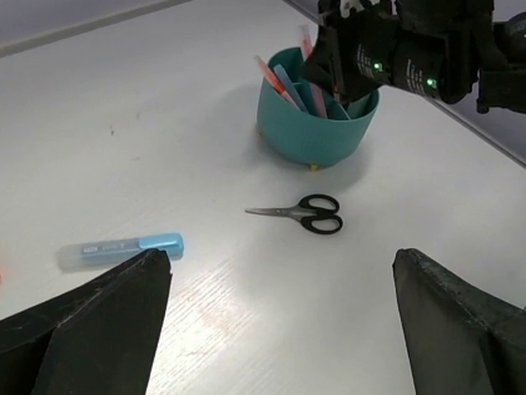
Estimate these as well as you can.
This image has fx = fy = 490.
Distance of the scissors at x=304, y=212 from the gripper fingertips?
44.1 centimeters
